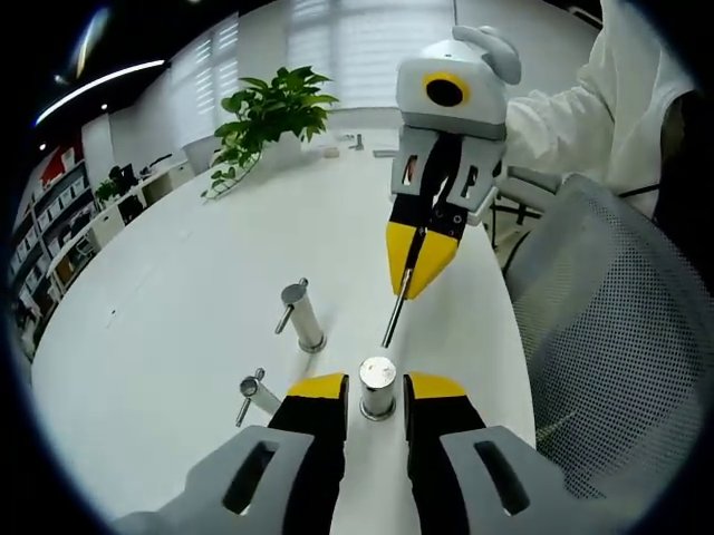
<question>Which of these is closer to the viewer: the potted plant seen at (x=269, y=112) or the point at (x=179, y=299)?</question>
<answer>The point at (x=179, y=299).</answer>
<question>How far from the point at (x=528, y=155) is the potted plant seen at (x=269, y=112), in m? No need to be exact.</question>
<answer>About 0.67 metres.</answer>
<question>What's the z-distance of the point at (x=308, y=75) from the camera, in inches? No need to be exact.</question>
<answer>About 20 inches.</answer>
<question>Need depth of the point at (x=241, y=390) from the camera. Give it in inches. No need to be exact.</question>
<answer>About 4 inches.</answer>
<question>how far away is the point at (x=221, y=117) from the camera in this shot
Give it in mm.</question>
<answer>About 2115 millimetres.</answer>
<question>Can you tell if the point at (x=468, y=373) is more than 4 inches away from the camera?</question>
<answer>Yes.</answer>
